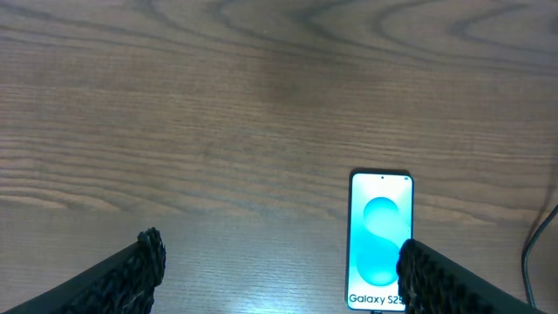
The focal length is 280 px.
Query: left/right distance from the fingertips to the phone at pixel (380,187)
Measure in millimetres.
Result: right: 117
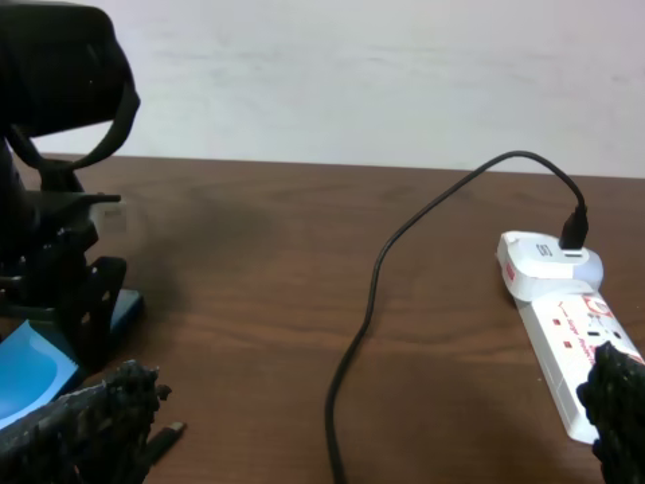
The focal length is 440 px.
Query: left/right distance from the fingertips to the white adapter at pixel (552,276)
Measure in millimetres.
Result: right: 149
